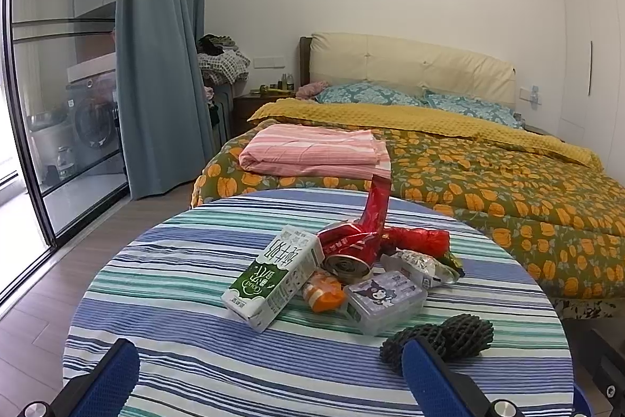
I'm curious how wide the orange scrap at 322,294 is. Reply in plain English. The orange scrap at 322,294 is roughly 4.4 cm across.
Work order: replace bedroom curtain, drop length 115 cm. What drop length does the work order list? 115 cm
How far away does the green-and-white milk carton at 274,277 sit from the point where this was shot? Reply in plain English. Measured from the camera, the green-and-white milk carton at 274,277 is 33.3 cm away.
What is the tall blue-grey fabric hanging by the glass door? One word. Curtain
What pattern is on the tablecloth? The tablecloth has stripes in blue, white and green.
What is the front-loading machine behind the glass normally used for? Washing clothes
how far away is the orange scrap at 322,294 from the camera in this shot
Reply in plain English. The distance from the camera to the orange scrap at 322,294 is 34.2 cm.
